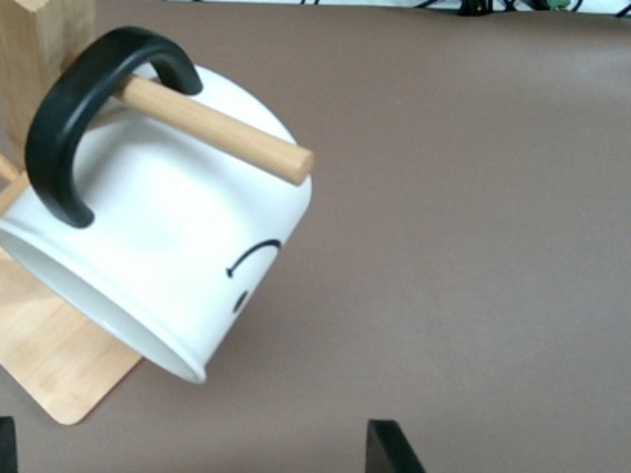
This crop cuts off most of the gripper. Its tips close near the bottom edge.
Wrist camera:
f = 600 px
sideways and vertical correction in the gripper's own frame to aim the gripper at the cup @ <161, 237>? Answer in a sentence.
The alignment correction needed for the cup @ <161, 237> in gripper coordinates is 1.1 centimeters left and 5.7 centimeters up.
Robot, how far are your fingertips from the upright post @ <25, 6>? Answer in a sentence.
Measured from the fingertips, the upright post @ <25, 6> is 12.5 centimeters away.
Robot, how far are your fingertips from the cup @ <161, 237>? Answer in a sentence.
Measured from the fingertips, the cup @ <161, 237> is 6.4 centimeters away.
